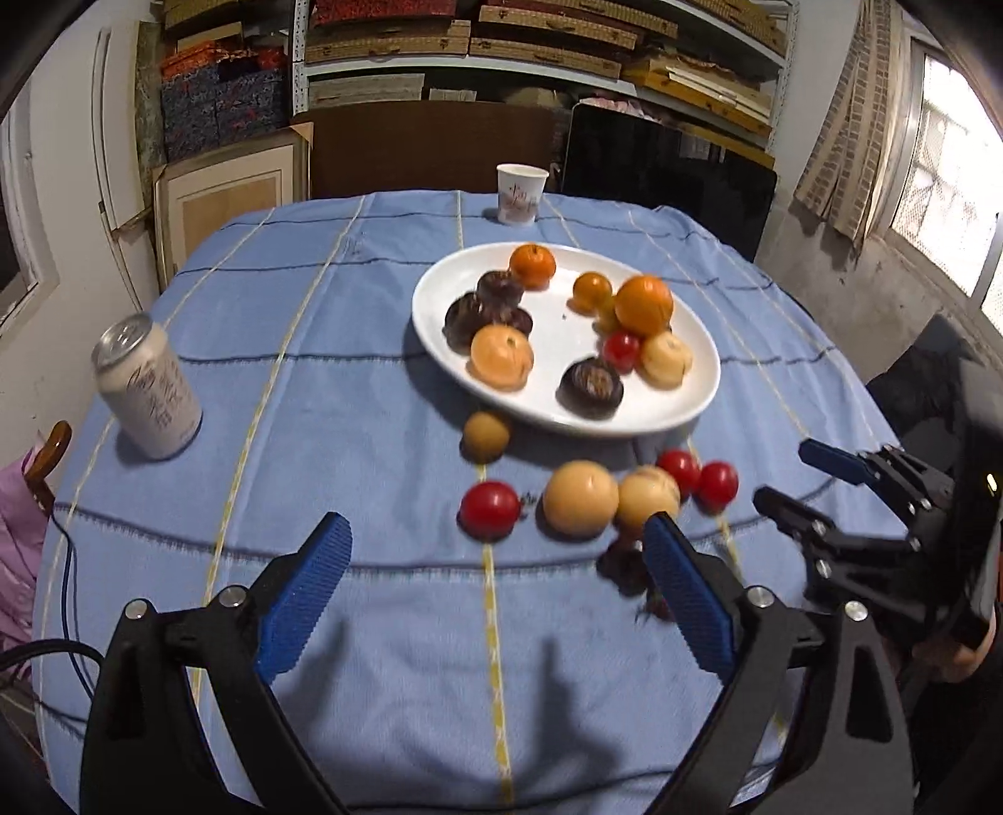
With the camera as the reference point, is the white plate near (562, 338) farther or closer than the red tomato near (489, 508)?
Farther.

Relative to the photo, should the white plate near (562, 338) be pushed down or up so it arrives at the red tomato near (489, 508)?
Down.

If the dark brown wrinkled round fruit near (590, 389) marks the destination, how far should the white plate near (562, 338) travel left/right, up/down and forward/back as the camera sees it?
Right by 0.2 inches, down by 1.8 inches, back by 2.8 inches.

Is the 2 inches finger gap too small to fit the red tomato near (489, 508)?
Nope.

